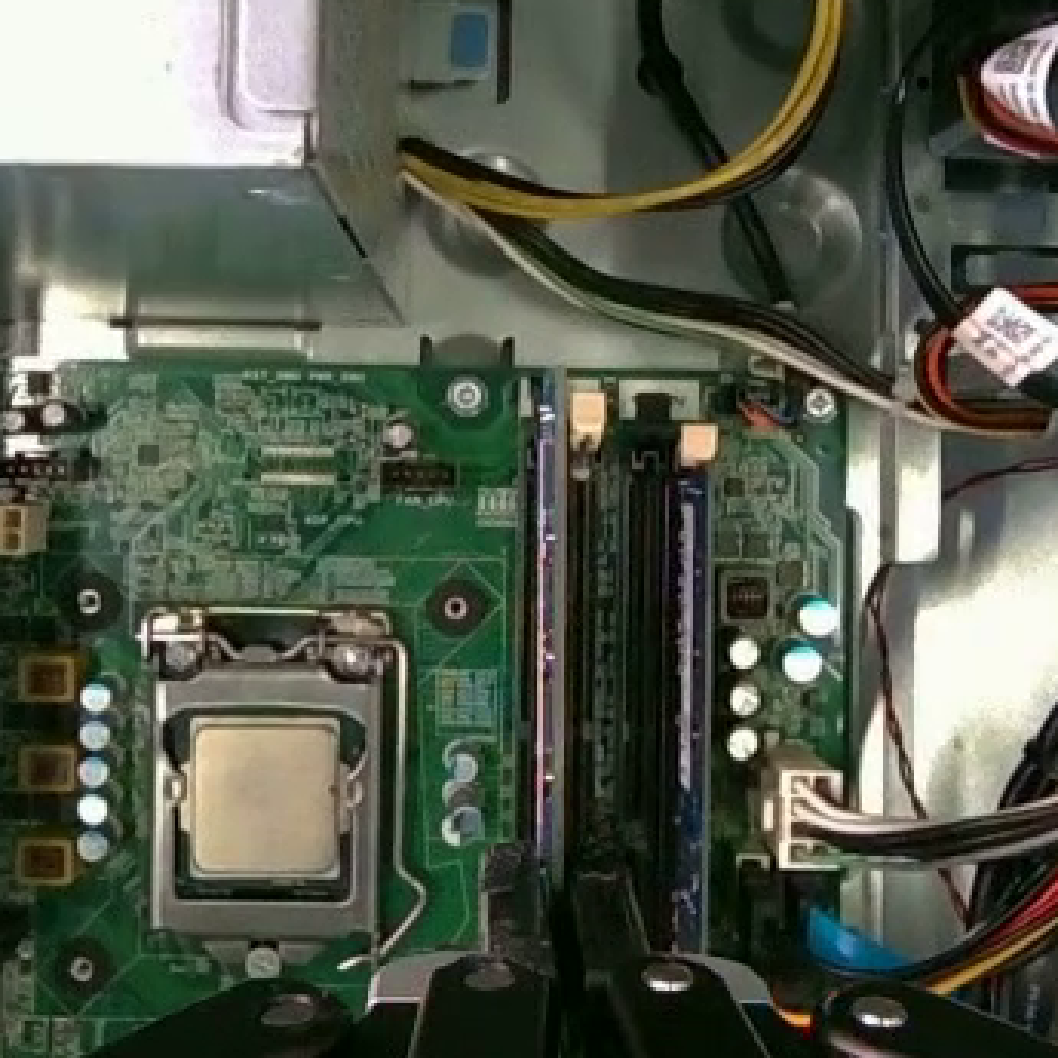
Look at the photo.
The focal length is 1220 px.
(1) What's the minimum gripper opening that fits around the CPU socket seen at x=277, y=755?
Solution: around 4.9 cm
(2) depth from camera for the CPU socket seen at x=277, y=755
Solution: around 24.4 cm
